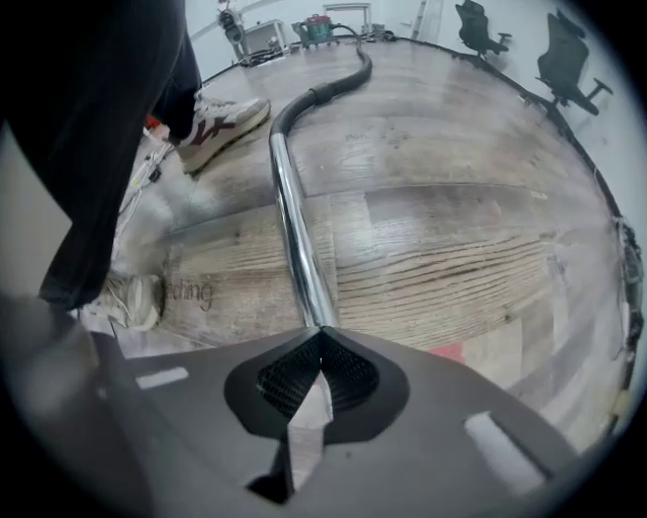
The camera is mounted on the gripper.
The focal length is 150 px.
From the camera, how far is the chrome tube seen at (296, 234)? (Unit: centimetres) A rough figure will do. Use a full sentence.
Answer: Along the camera's viewing axis, the chrome tube seen at (296, 234) is 16 centimetres out.
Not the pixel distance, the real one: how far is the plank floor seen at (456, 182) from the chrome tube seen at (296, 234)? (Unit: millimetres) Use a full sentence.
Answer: The chrome tube seen at (296, 234) lies at a distance from the plank floor seen at (456, 182) of about 231 millimetres.
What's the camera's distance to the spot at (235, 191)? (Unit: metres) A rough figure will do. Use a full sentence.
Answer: In camera coordinates, the spot at (235, 191) has a depth of 0.23 metres.
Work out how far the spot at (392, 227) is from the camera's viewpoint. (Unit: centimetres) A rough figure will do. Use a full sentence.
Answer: Seen from the camera, the spot at (392, 227) lies at a depth of 17 centimetres.
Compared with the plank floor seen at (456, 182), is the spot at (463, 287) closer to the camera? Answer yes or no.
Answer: Yes
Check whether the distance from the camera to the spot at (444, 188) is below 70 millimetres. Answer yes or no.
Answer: No
